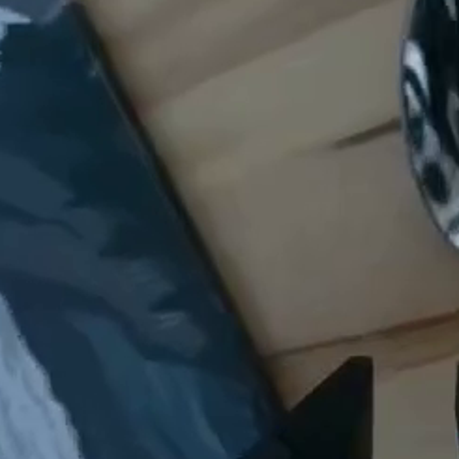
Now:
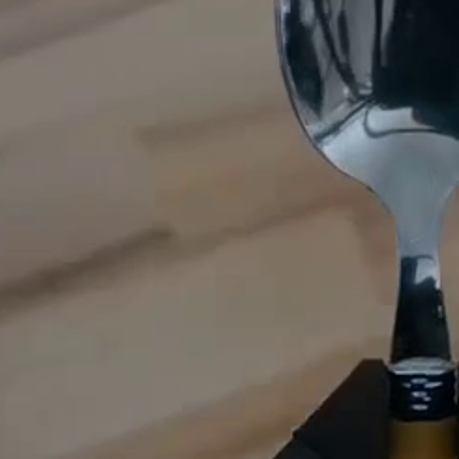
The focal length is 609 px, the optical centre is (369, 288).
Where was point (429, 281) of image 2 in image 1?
moved
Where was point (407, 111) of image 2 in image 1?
moved
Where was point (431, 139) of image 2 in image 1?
moved
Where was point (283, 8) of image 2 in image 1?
moved
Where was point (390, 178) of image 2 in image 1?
moved
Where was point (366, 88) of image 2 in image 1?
moved
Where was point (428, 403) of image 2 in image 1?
moved
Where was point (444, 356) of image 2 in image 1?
on the gripper
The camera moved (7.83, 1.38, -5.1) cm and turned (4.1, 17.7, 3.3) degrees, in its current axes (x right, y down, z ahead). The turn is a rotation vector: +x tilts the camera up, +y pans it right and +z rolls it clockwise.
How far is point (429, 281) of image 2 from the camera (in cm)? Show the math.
Same point in image 1: it moved, so can't triangulate
Depth by eye ≈ 9.3 cm
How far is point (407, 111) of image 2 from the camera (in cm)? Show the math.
Same point in image 1: it moved, so can't triangulate
Depth by eye ≈ 8.8 cm
